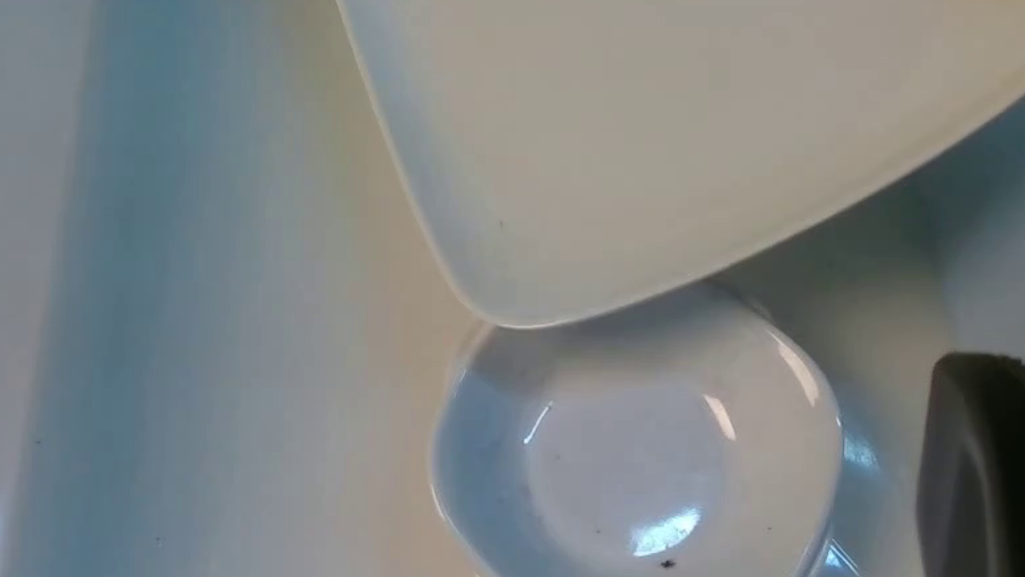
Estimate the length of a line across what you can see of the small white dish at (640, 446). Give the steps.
Actual size ≈ 13.9 cm
Edge pixels: (434, 443), (842, 443)
Size in the image = 842 − 434 = 408 px
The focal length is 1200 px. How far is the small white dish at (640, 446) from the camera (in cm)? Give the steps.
Depth = focal length × actual size / size in the image = 1200 × 13.9 / 408 = 40.9 cm
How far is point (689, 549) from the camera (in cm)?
41.0
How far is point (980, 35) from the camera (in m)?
0.337
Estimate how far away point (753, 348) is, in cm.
43.3
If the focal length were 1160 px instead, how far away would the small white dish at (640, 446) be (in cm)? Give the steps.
Depth = focal length × actual size / size in the image = 1160 × 13.9 / 408 = 39.5 cm
